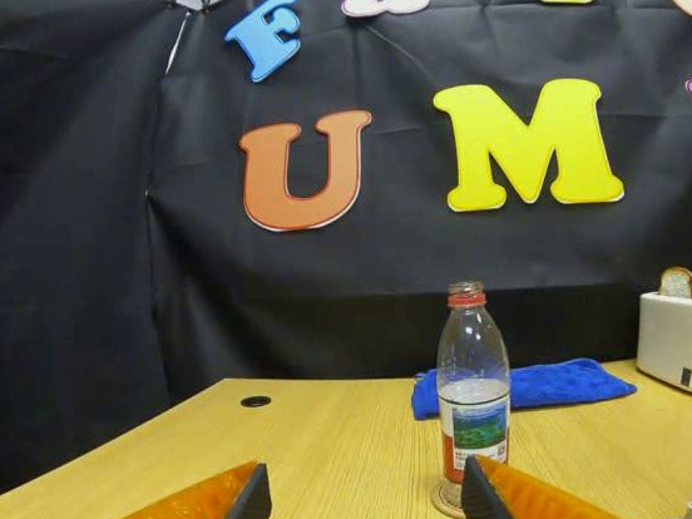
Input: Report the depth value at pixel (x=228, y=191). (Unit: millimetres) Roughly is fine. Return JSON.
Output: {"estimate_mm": 840}
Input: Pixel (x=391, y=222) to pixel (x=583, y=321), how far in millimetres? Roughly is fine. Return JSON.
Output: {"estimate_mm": 400}
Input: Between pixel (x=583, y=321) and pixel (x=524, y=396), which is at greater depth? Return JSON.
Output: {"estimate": "pixel (x=583, y=321)"}
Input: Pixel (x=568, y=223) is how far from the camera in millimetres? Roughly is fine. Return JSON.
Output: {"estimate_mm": 626}
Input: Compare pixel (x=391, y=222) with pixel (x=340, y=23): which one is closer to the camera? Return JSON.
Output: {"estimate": "pixel (x=391, y=222)"}
